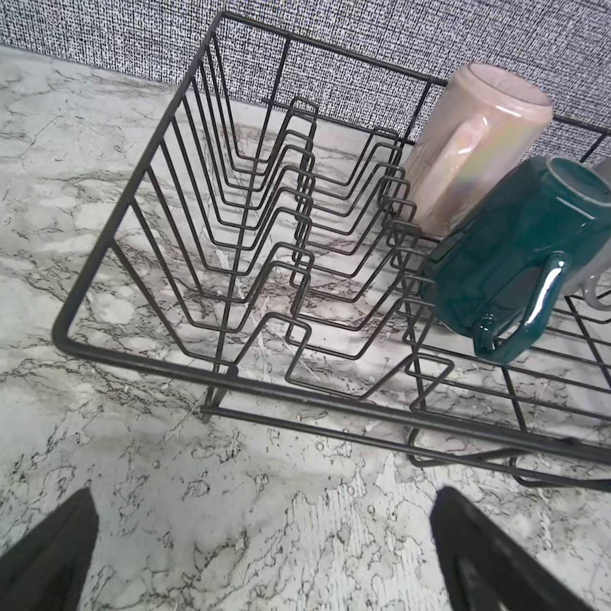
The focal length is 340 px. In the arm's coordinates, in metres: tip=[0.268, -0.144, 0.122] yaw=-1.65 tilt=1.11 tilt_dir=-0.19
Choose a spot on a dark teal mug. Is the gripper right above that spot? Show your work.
Dark teal mug: pixel (544, 221)
Spot straight below the gripper: (210, 545)
Error right in the picture: about 0.181 m
Error up in the picture: about 0.152 m
Picture right, in the arm's axes = (cos(yaw), sin(yaw)) = (cos(-1.65), sin(-1.65)) = (-0.079, -0.997)
Picture up, in the arm's axes = (-sin(yaw), cos(yaw)) = (0.997, -0.079)
Move = error right * picture right + error up * picture up = 0.181 * (-0.079, -0.997) + 0.152 * (0.997, -0.079) = (0.137, -0.192) m
New position = tip + move = (0.268, -0.144) + (0.137, -0.192) = (0.405, -0.336) m
Distance to move = sqrt(0.137^2 + (-0.192)^2) = 0.236 m
Lined up (within 0.02 m)? 0.236 >= 0.02, so no
